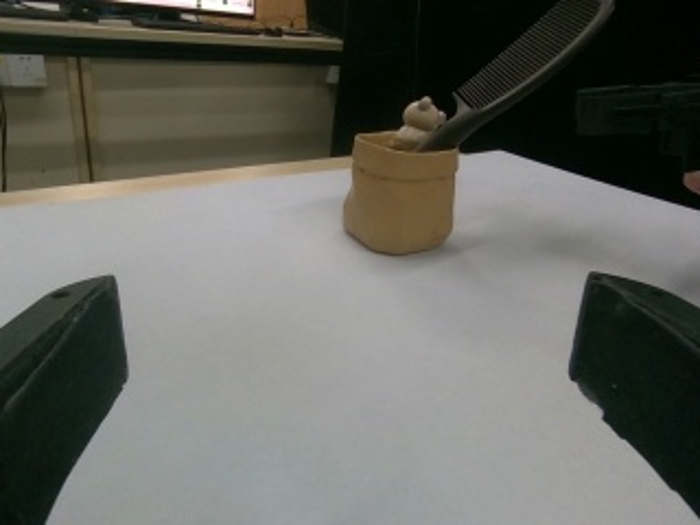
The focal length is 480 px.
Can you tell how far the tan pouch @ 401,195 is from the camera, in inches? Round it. 13 inches.
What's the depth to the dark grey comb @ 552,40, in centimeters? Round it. 31 centimeters.
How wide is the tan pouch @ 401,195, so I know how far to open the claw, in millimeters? 77 millimeters.
